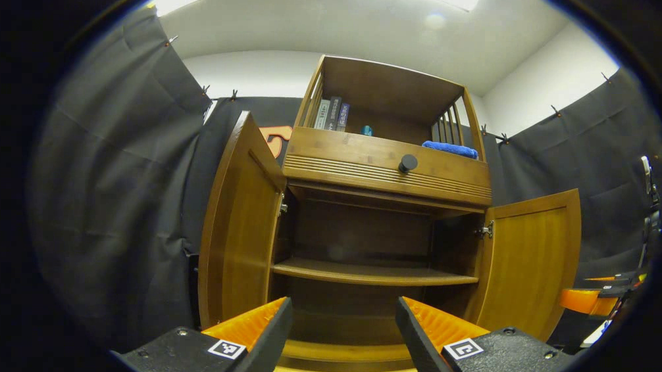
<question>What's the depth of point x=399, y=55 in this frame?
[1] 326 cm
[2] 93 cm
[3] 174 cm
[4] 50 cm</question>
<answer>[3]</answer>
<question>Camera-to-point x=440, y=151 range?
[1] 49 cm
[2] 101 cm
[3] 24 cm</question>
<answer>[1]</answer>
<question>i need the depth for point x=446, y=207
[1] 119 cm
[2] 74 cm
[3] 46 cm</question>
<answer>[3]</answer>
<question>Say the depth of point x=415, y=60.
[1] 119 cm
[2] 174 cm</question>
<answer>[2]</answer>
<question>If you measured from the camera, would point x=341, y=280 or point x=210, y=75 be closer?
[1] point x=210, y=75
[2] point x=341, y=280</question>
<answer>[2]</answer>
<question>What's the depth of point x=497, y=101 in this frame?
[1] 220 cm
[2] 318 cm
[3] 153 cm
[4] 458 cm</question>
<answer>[3]</answer>
